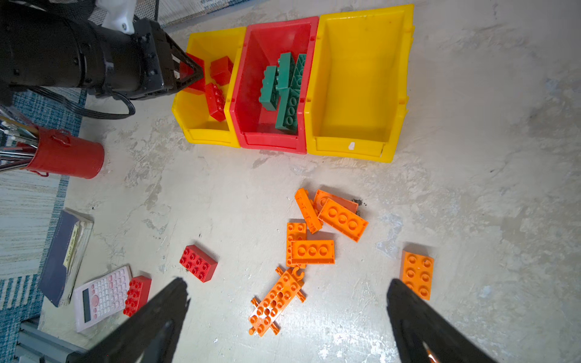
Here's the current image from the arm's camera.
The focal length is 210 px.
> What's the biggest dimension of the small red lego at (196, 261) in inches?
I'd say 2.6 inches.
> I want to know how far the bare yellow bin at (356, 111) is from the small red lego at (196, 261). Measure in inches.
They're about 14.2 inches apart.
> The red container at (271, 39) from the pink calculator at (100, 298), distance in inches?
They're about 23.1 inches apart.
